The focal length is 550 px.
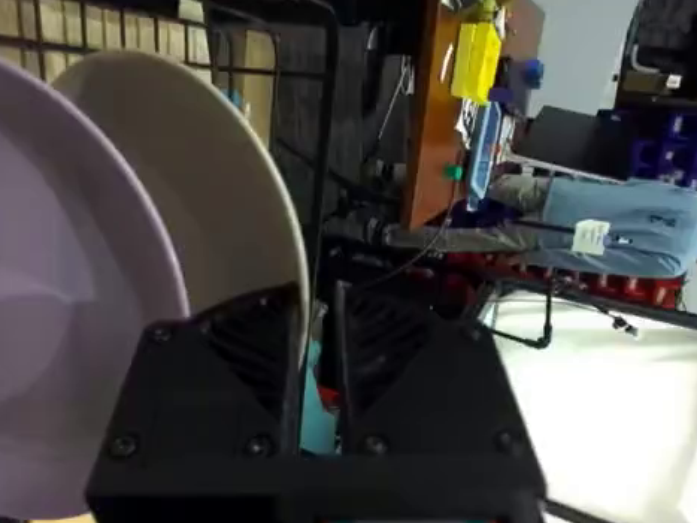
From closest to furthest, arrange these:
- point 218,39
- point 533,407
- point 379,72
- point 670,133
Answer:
point 218,39, point 533,407, point 379,72, point 670,133

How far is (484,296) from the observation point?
2.971 m

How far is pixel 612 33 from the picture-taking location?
15.318 feet

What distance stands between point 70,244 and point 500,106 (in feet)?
7.961

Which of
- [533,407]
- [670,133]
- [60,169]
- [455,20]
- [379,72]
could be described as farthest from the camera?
[670,133]

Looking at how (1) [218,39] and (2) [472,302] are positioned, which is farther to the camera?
(2) [472,302]

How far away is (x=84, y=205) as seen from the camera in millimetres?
164

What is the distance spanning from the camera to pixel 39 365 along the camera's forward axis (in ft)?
0.648

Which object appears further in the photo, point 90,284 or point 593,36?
point 593,36

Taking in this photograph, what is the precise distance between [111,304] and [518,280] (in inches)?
120.06

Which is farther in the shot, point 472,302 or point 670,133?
point 670,133

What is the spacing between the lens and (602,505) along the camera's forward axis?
3168 millimetres

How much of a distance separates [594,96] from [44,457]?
538.4 centimetres

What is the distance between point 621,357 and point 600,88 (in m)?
2.877

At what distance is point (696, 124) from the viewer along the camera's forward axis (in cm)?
485.2

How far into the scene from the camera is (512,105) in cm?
264.0

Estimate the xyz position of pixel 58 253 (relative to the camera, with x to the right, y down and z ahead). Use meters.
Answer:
(-0.098, -0.003, 0.178)

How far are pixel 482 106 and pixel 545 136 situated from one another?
1.205 meters

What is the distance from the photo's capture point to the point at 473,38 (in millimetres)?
1592

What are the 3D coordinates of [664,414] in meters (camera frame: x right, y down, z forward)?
(1.588, 0.772, 2.878)

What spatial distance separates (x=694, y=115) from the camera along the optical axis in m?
4.843

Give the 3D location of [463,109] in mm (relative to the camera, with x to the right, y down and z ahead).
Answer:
(384, -512, 1868)

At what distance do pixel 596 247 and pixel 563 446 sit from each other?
4.509 feet
